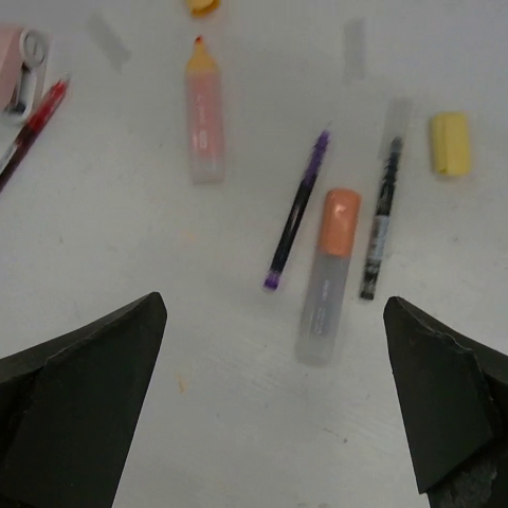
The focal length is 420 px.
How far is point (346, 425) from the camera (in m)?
0.287
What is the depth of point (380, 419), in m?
0.286
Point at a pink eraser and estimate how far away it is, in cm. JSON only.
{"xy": [0, 65], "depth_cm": 26.8}
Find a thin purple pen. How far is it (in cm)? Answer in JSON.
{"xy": [296, 211], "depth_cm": 28.6}
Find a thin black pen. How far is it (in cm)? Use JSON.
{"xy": [381, 216], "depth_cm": 28.2}
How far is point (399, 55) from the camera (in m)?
0.292
